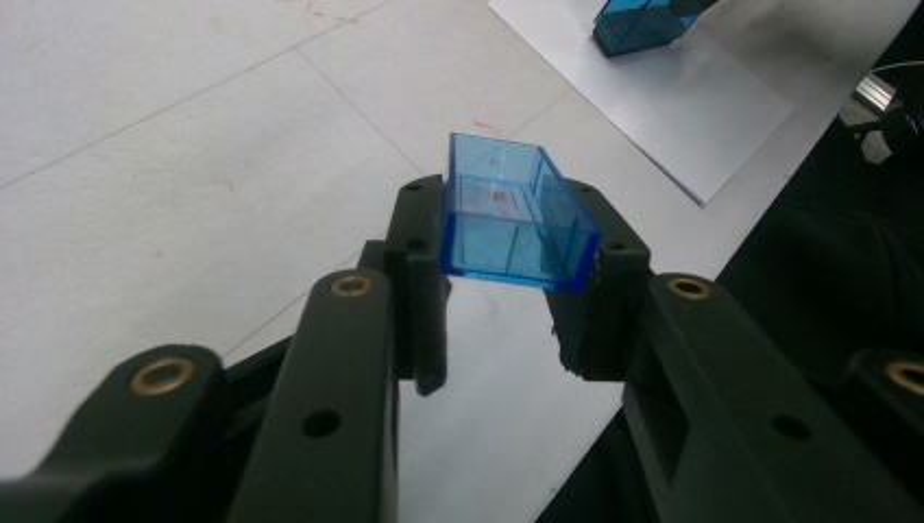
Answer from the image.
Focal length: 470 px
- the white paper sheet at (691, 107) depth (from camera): 10 inches
